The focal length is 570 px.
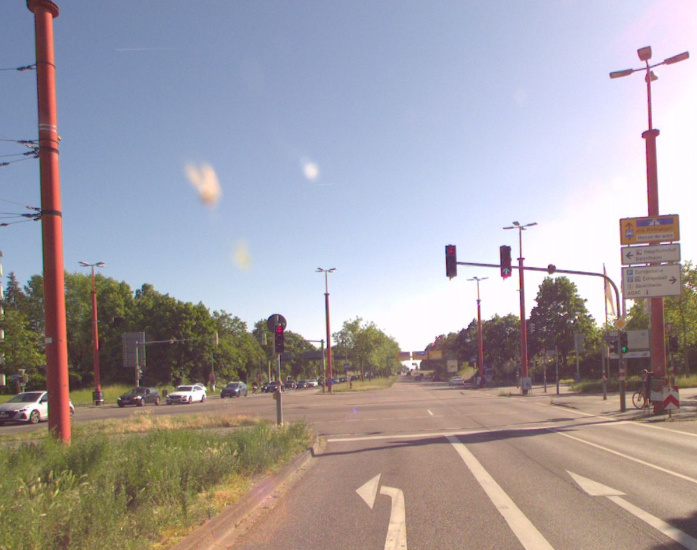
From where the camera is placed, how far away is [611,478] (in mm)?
7539

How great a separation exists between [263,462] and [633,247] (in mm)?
16990

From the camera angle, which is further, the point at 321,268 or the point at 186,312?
the point at 186,312

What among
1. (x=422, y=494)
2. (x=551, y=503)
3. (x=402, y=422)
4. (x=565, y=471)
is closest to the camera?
(x=551, y=503)

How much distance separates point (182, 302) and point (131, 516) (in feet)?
247

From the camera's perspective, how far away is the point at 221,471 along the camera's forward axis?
23.0 ft

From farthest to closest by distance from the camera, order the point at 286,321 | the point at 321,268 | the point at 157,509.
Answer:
the point at 321,268
the point at 286,321
the point at 157,509

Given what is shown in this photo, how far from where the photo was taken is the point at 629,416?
1842 centimetres

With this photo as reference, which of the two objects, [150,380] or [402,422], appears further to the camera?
[150,380]

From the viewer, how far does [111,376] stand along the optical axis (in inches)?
2864

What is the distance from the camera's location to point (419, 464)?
9.26m

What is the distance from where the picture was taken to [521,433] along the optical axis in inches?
544

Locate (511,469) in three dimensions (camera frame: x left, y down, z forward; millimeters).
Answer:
(-2645, 3052, 8535)

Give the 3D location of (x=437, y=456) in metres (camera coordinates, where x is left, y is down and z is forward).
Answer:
(-1.72, 3.39, 10.29)

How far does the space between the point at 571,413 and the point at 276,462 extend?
50.7 feet

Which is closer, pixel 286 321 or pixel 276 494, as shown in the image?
pixel 276 494

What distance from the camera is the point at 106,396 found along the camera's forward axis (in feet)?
208

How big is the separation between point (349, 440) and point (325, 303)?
45.8m

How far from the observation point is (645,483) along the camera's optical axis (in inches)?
278

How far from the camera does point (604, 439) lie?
12.1 metres

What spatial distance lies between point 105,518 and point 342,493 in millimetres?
3168

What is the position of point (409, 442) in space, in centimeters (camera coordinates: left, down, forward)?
(-144, 381, 1261)

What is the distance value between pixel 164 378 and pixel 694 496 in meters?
77.1
